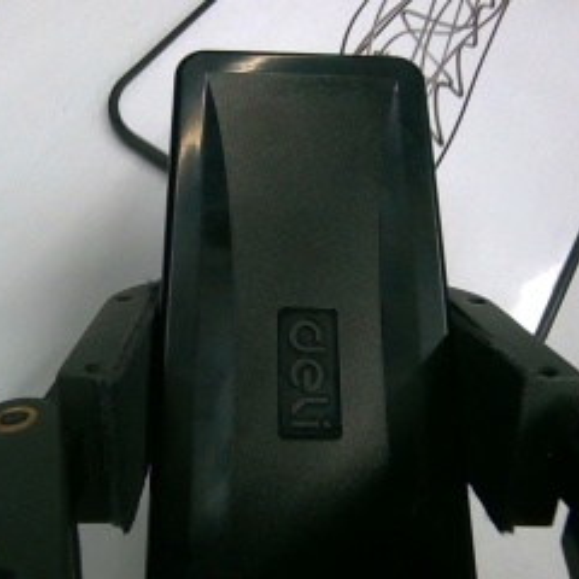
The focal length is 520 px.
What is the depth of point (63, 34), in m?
0.192
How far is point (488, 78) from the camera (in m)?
0.198
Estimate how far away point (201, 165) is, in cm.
8.5
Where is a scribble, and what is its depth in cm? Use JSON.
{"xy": [430, 30], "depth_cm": 20.5}
